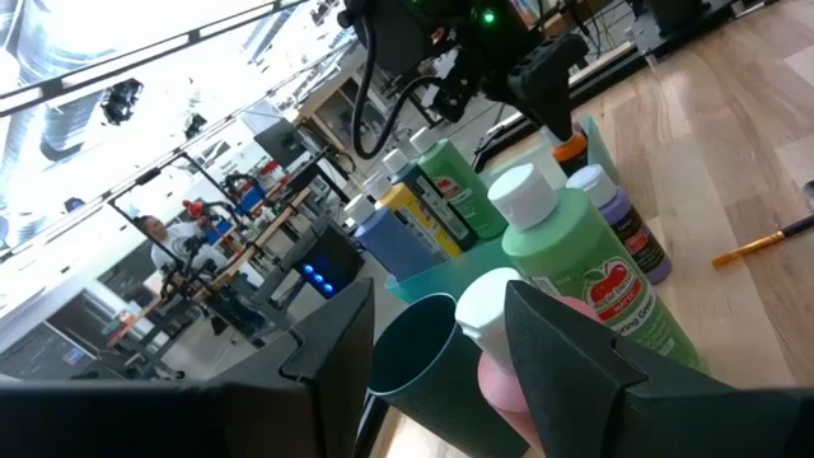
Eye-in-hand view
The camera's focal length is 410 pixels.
Input: With one ping from a sonar on the camera, would it pick up the echo off the dark cup @ (x=416, y=387) before the one off the yellow-orange bottle @ (x=394, y=197)?
(A) yes
(B) no
Output: A
Input: Does `assert z(the yellow-orange bottle @ (x=394, y=197)) >= z(the pink bottle @ (x=478, y=312))` pass, with z the distance along the camera's optical axis?
(A) no
(B) yes
Output: B
Input: Discarding the one that sits lower in the picture, which of the pink bottle @ (x=478, y=312) or the yellow-orange bottle @ (x=394, y=197) is kept?
(A) the pink bottle
(B) the yellow-orange bottle
Output: B
Input: Suppose one were moved onto the camera's line of sight to the other, both keeping their distances. Which of the dark cup @ (x=416, y=387) or the pink bottle @ (x=478, y=312) would do the blocking?
(A) the dark cup
(B) the pink bottle
Output: B
